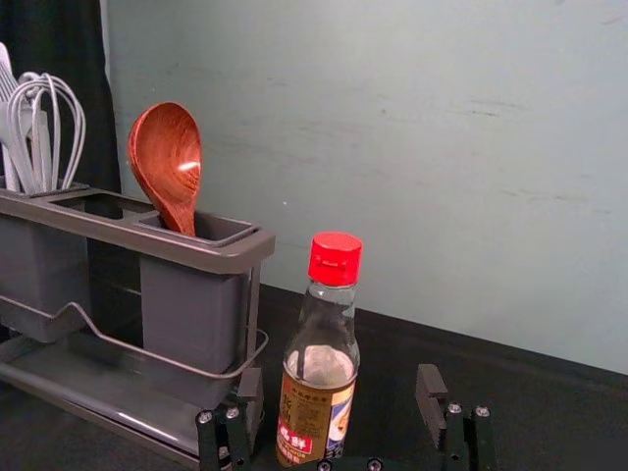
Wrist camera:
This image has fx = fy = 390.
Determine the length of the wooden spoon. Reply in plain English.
The overall length of the wooden spoon works out to 7.3 centimeters.

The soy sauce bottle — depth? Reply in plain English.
The soy sauce bottle appears at a camera distance of 22.7 centimeters.

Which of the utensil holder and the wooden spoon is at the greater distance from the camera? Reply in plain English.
Between the wooden spoon and the utensil holder, the one that lies farther from the camera is the wooden spoon.

